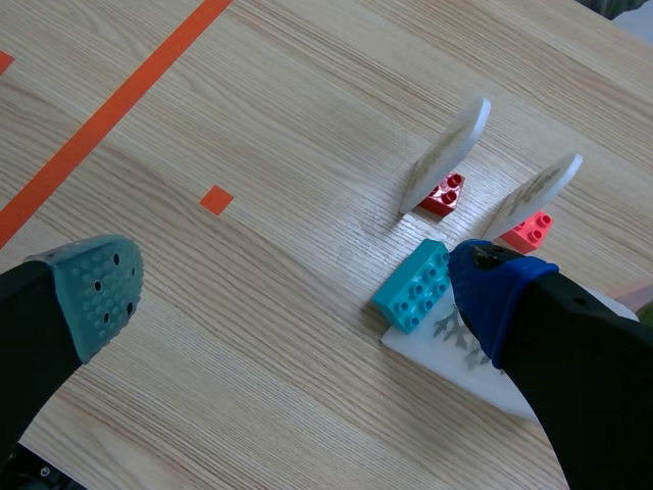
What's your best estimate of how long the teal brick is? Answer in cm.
approximately 6.8 cm

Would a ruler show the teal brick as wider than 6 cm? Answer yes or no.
no

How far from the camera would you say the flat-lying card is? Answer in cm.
approximately 26.3 cm

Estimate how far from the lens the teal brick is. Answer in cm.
approximately 28.4 cm

